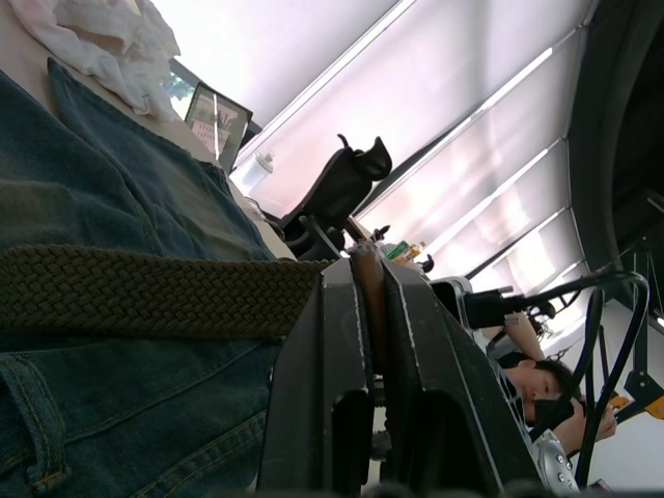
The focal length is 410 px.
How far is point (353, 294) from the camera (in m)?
0.076
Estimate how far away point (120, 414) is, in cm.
17.9
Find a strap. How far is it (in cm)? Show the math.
Pixel: (135, 289)
Endpoints: (162, 337), (165, 258)
Apparent span = sqrt((165 - 162)**2 + (337 - 258)**2) = 79 px
Physical span ~ 3.9 cm
Depth = focal length * physical span / apparent span = 410 * 3.9 / 79 = 20.2 cm
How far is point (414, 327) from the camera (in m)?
0.069
